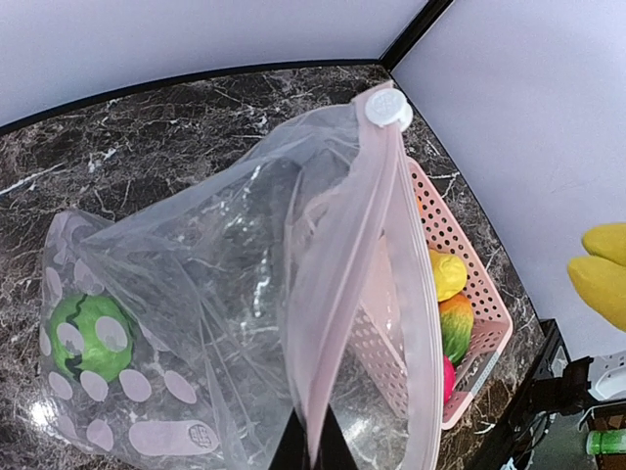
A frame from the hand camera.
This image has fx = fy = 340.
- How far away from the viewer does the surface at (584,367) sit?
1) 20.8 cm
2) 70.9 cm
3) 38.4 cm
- 3
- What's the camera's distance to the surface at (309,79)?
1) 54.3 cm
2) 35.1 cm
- 1
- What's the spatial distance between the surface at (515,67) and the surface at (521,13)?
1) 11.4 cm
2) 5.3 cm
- 1
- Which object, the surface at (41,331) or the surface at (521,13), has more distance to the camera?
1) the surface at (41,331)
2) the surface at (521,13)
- 2
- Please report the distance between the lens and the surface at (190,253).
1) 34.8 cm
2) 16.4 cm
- 1
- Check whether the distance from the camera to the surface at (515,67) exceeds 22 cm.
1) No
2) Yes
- 2
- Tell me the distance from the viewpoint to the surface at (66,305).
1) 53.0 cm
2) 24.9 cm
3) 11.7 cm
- 2
